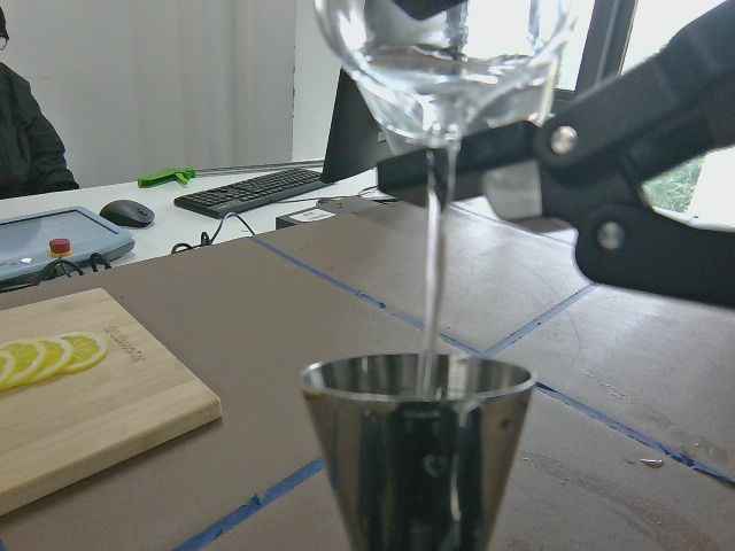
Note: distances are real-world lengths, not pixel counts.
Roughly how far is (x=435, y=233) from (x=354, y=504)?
11.8 cm

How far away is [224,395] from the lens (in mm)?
439

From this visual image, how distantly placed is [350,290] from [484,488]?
1.767ft

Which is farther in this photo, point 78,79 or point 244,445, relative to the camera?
point 78,79

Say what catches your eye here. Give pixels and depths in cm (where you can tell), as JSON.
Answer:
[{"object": "thin clear stream", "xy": [430, 253]}, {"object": "steel jigger", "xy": [420, 448], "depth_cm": 9.3}]

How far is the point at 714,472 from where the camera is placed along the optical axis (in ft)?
1.316

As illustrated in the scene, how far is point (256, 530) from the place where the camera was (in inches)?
12.71

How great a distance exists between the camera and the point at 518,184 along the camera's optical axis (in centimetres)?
16.2

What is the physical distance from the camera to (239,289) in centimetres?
61.4

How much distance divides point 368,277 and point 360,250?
0.093 meters

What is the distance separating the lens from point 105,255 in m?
0.869

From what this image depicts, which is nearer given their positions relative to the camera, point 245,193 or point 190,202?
point 190,202

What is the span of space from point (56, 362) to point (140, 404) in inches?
3.37

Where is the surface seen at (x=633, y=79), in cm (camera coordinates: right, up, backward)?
(5.9, 4.4, -11.8)

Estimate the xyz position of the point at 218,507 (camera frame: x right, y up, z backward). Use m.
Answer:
(-0.094, -0.145, -0.336)

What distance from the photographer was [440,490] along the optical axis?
0.315ft

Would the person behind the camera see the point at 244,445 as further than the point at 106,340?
No

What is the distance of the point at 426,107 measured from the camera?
168 mm
